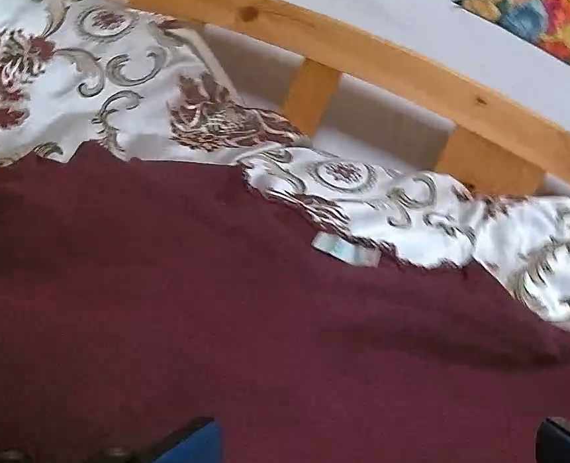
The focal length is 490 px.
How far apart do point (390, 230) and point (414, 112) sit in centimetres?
20.4

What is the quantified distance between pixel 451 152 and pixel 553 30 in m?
0.221

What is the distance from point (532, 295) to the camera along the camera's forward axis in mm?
331

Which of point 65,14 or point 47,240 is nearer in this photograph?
point 47,240

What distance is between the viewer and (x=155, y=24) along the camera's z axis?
537mm

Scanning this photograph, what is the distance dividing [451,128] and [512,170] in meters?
0.083

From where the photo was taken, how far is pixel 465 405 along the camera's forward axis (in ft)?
0.757

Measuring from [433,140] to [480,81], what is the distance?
10.6cm

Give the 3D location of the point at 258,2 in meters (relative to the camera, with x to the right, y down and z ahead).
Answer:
(-0.041, -0.270, 0.538)

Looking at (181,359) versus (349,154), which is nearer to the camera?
(181,359)

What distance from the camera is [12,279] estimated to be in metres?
0.235

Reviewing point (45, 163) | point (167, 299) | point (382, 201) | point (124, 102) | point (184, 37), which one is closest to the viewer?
point (167, 299)

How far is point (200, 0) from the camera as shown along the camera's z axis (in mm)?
554

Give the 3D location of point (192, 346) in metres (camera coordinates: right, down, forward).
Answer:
(-0.047, 0.055, 0.234)

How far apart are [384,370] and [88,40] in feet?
1.485

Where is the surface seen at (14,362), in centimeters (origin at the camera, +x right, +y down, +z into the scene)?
(-12.4, 5.2, 19.1)

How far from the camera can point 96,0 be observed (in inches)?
20.16

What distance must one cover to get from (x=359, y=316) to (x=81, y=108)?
0.344 meters

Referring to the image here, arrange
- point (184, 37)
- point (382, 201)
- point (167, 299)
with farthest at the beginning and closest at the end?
point (184, 37)
point (382, 201)
point (167, 299)

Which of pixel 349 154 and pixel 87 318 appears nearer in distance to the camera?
pixel 87 318

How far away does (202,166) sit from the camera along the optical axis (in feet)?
1.230

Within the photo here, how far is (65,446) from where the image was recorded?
0.164 metres

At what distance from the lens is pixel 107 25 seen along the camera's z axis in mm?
492
